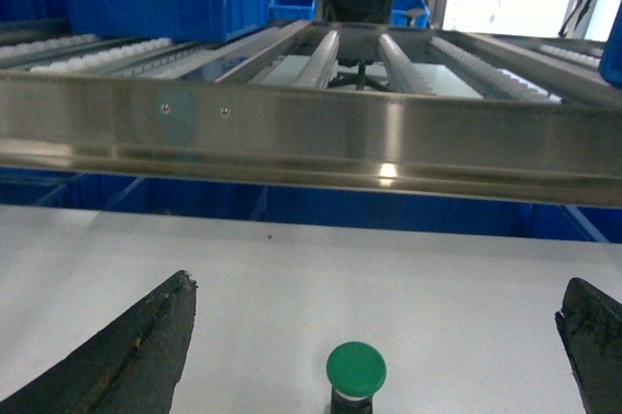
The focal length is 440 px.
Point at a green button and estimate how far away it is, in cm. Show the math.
Location: (356, 370)
Endpoints: (326, 369), (386, 369)
Span in the image = 386 − 326 = 60 px
True span ≈ 3.8 cm
Depth = focal length × true span ÷ span in the image = 440 × 3.8 ÷ 60 = 27.9 cm
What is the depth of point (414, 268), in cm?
47.0
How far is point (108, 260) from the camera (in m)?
0.45
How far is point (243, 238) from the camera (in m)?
0.49
